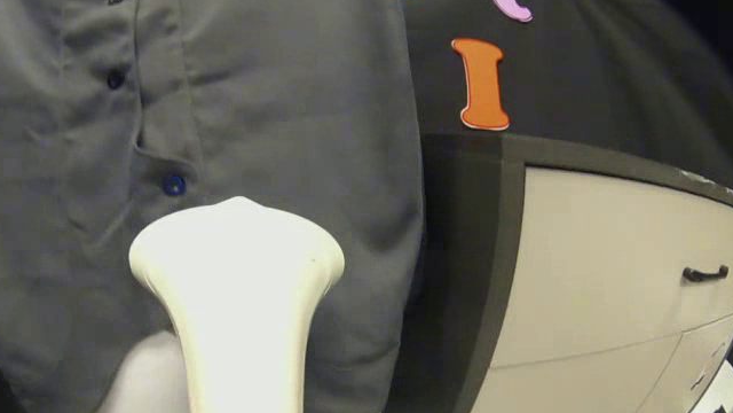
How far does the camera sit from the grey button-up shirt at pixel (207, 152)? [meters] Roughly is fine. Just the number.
0.23

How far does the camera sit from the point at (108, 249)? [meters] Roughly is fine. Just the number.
0.21

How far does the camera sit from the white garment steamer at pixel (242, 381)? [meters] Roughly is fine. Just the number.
0.10

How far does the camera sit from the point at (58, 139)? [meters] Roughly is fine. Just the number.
0.20

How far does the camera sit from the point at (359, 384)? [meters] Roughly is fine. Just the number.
0.24

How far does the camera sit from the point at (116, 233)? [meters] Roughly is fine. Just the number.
0.21

